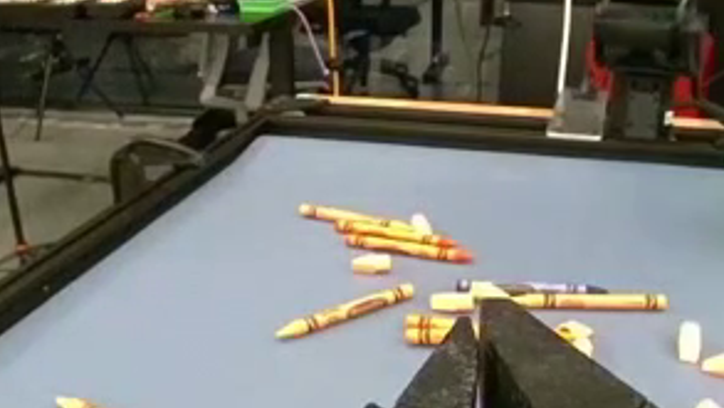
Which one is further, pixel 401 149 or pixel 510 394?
pixel 401 149

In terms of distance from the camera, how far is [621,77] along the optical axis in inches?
28.48

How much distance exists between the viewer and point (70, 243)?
1.783 feet

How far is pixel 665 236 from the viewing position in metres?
0.577

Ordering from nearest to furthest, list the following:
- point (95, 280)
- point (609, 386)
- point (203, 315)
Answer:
point (609, 386) → point (203, 315) → point (95, 280)

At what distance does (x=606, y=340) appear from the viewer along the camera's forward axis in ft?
1.467

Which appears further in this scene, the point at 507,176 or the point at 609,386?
the point at 507,176

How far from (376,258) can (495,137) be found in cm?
27.4

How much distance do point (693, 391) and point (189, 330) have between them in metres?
0.275

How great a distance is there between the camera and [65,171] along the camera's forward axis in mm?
3257

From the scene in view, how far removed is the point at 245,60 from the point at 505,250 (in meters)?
2.553

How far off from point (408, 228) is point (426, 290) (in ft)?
0.268

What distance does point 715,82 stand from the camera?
1.036 metres

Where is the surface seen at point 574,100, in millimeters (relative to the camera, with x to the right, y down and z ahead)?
(219, -107, 819)

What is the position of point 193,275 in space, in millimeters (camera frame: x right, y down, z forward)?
(-110, 47, 529)

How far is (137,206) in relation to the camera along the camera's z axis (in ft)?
1.988

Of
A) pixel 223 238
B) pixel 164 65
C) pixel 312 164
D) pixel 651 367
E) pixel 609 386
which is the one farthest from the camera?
pixel 164 65

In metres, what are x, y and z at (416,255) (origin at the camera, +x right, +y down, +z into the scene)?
(0.038, 0.036, 0.552)

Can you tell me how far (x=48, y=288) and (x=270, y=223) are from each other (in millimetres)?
167

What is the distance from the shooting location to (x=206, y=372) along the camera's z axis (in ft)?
1.386

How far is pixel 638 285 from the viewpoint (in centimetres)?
50.7

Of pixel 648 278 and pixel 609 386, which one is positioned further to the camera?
pixel 648 278

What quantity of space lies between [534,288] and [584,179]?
222 mm
